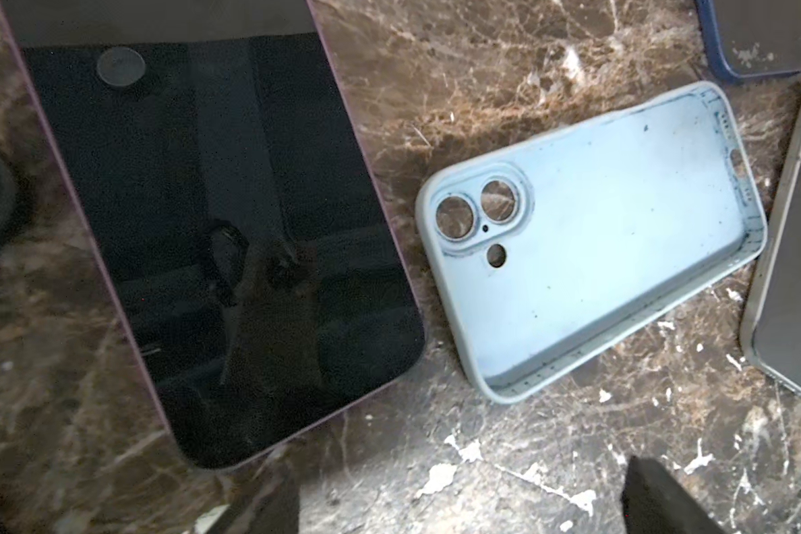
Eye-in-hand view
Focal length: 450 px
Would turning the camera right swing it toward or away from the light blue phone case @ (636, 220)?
toward

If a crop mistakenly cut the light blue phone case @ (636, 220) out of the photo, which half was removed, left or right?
right

